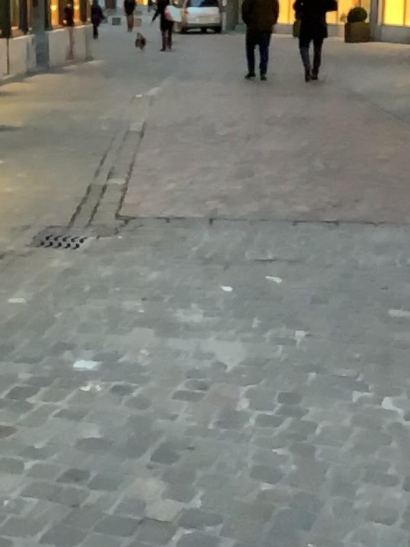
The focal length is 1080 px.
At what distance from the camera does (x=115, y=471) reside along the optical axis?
3.03 metres

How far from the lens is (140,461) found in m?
3.10

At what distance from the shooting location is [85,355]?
3950 mm

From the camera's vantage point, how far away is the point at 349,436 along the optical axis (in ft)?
10.9

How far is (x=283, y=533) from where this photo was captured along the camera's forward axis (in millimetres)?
2735

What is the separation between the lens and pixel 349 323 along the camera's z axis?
439 cm

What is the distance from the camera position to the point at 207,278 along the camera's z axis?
496 cm
